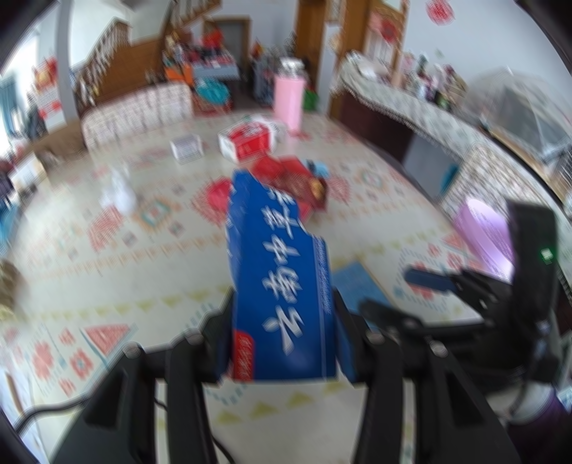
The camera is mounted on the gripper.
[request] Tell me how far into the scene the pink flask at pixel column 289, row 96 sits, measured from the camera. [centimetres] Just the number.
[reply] 42.5
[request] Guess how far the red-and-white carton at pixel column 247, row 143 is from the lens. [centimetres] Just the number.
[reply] 36.5
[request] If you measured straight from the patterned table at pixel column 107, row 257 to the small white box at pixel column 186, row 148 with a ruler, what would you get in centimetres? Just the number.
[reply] 25.5
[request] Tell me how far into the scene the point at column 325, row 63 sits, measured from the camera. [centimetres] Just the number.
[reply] 221.8
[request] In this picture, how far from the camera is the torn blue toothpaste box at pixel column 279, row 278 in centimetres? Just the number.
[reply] 9.8
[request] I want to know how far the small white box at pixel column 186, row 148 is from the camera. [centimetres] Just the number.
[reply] 37.2
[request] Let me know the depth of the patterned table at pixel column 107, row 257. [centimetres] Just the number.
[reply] 21.9
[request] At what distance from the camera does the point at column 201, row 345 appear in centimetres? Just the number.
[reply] 7.0
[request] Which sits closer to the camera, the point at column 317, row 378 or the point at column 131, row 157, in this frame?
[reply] point at column 317, row 378
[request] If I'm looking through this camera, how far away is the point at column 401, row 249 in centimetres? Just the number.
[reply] 26.8
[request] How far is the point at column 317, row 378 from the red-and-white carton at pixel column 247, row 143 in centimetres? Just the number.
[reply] 37.5
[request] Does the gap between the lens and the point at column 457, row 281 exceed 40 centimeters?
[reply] No.
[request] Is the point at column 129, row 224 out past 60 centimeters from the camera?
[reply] No.
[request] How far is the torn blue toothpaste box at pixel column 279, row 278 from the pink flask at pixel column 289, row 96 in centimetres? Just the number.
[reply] 47.1
